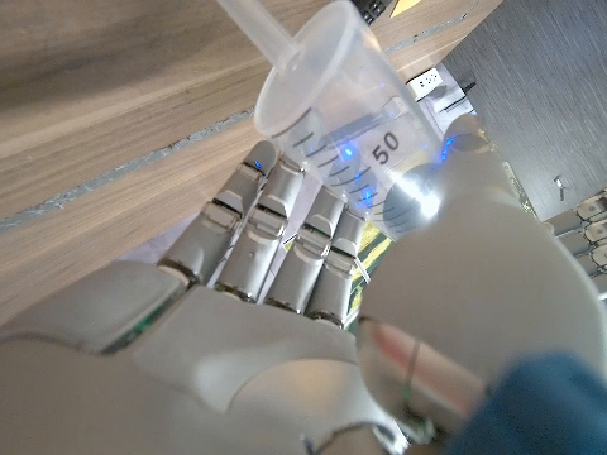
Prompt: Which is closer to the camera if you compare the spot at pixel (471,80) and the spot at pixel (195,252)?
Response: the spot at pixel (195,252)

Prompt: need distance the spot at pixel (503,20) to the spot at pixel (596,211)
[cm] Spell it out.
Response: one hundred sixty centimetres

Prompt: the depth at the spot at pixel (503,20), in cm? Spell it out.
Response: one hundred thirty-five centimetres

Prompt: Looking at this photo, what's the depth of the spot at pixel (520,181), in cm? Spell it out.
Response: one hundred sixty-two centimetres

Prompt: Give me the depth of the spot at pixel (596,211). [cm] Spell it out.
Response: twenty-four centimetres

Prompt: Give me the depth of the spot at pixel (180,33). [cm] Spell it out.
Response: seventeen centimetres

